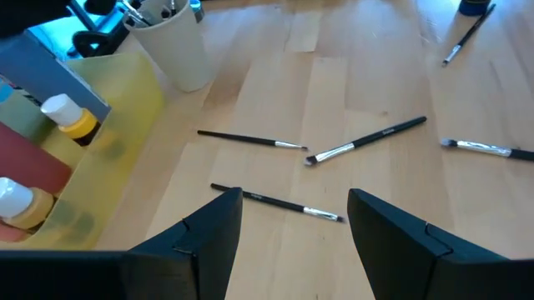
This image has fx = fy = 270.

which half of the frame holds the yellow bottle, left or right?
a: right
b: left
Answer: b
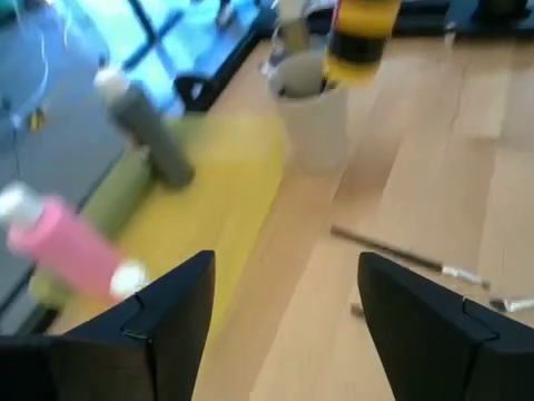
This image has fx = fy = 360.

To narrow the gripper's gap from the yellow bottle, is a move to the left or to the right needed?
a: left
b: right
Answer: b
